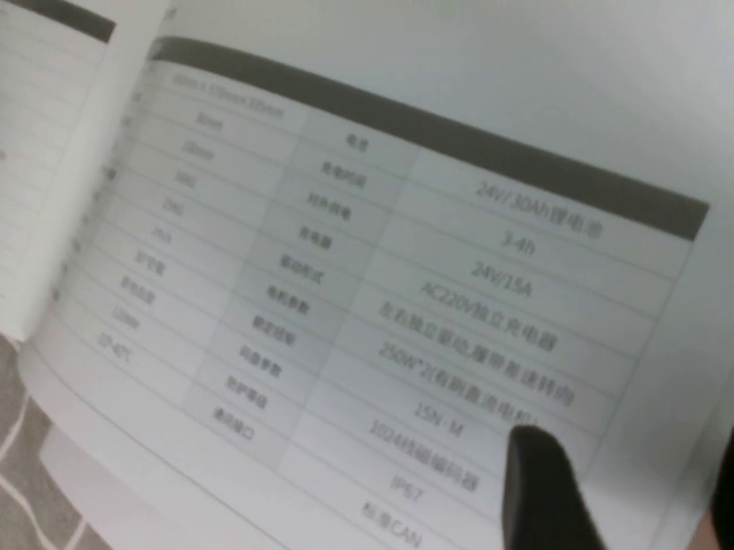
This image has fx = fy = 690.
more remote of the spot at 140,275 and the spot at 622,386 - the spot at 140,275
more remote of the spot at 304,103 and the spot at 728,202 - the spot at 304,103
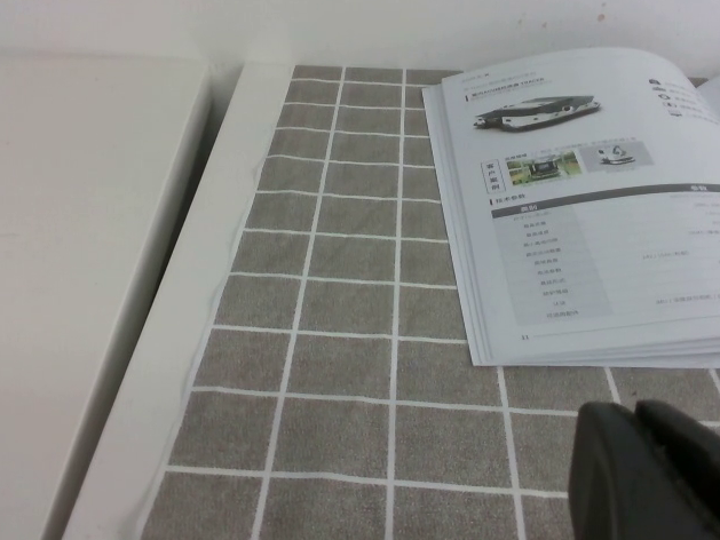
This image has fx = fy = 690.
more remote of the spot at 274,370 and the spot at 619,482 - the spot at 274,370
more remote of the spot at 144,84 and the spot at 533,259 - the spot at 144,84
